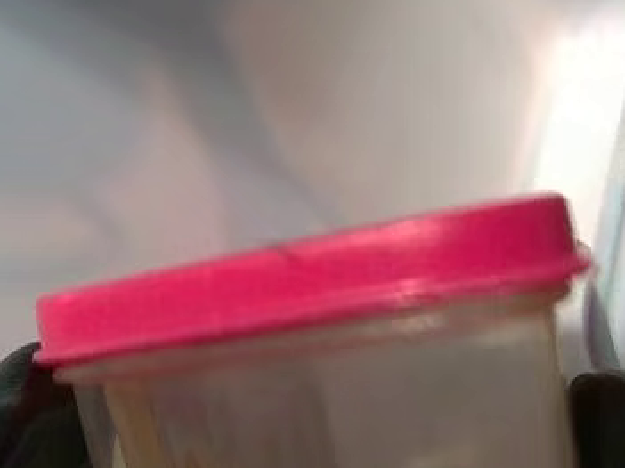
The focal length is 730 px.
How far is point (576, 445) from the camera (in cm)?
9.2
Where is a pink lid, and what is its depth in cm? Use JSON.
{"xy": [513, 248], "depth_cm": 6.7}
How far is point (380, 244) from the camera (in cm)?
6.8
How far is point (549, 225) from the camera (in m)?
0.068
